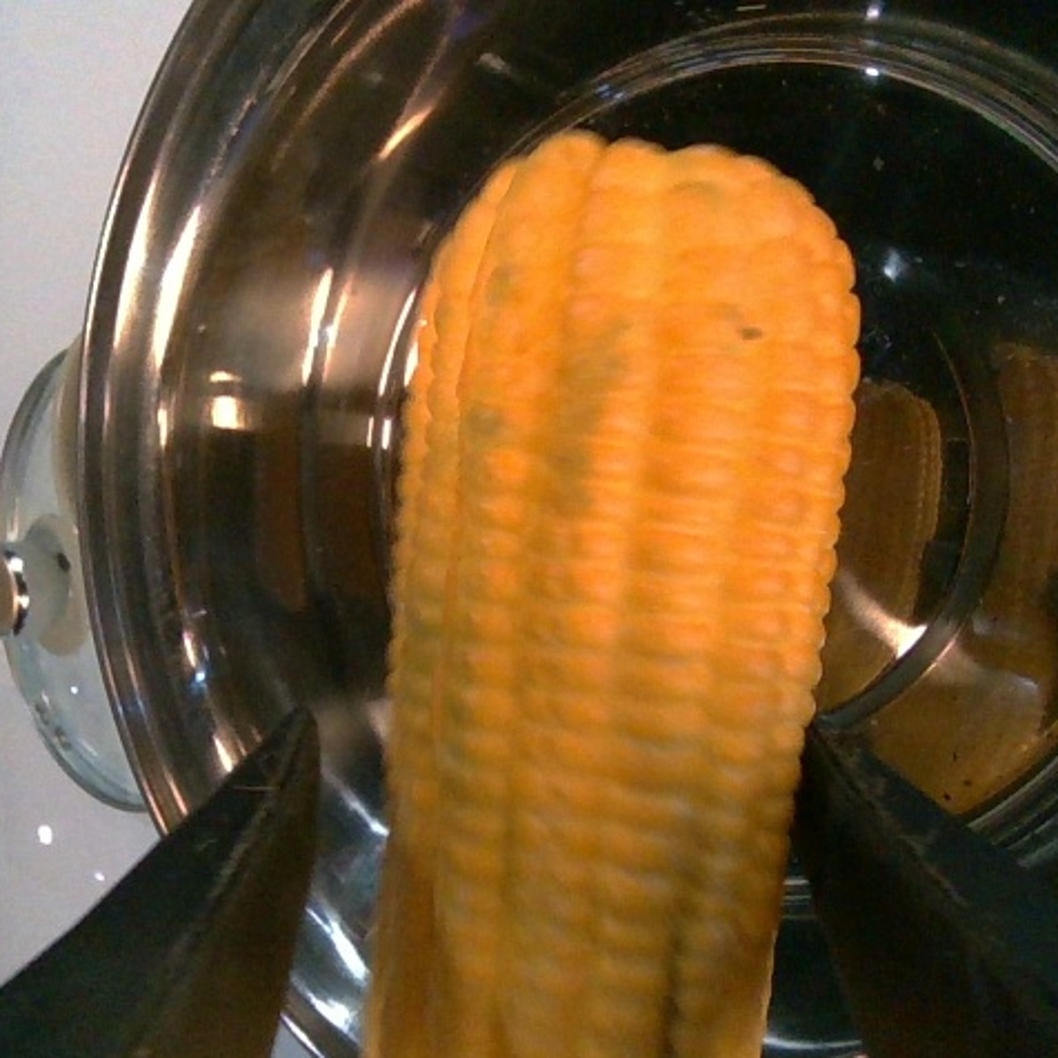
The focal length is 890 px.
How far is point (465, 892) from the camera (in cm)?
9.0
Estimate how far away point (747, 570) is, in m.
0.084
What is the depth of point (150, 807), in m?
0.211
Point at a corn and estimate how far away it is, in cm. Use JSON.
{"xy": [625, 450], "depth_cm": 8.4}
